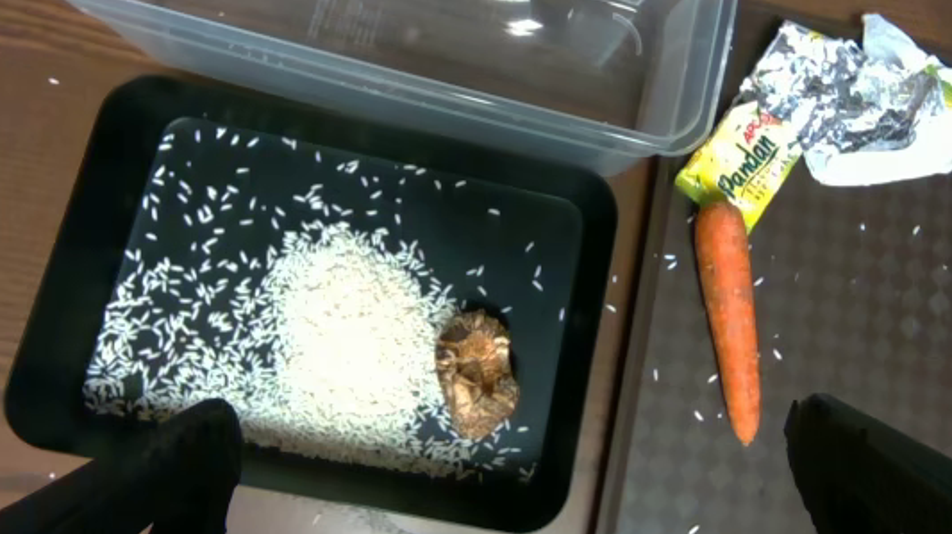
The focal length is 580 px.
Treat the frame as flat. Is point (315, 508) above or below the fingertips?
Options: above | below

below

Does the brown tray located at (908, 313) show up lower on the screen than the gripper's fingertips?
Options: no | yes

no

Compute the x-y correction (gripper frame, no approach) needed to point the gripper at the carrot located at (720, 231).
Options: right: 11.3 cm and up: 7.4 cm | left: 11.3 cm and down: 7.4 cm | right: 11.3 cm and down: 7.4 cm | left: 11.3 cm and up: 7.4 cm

right: 11.3 cm and down: 7.4 cm

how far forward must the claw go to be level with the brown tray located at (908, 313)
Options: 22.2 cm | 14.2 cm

22.2 cm

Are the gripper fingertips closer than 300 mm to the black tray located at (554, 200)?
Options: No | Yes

Yes

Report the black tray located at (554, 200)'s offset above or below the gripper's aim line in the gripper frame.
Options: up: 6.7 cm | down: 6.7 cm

down: 6.7 cm

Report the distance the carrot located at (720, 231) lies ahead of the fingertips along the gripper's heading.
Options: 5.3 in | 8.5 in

8.5 in

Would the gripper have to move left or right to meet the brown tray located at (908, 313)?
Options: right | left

right

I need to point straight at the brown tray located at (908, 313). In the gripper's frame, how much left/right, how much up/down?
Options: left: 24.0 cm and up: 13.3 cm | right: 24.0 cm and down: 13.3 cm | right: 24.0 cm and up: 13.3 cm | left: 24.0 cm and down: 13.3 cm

right: 24.0 cm and down: 13.3 cm

